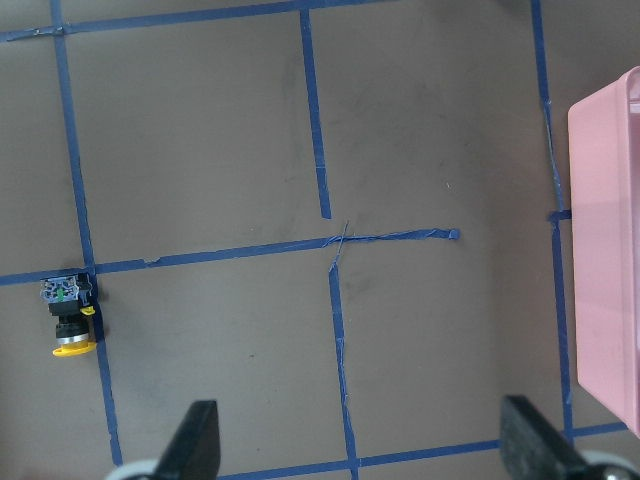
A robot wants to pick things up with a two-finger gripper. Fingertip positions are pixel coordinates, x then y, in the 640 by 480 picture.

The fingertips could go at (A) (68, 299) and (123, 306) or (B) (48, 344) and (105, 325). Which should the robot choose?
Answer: B

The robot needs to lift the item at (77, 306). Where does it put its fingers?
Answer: [[50, 322], [115, 311]]

